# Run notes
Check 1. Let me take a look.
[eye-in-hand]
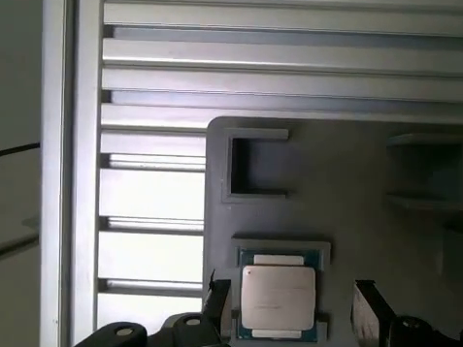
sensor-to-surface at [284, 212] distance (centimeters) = 22.9
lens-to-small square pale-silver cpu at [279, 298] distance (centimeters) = 21.6
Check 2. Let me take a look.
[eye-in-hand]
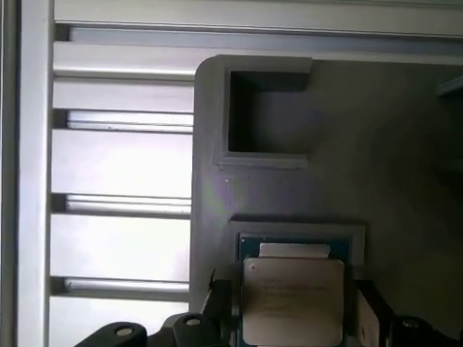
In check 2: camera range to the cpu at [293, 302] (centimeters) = 15.9
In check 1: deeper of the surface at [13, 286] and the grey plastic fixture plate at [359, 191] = surface at [13, 286]
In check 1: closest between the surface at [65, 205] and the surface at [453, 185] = surface at [453, 185]
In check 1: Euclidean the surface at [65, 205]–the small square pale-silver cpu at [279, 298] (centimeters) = 14.4
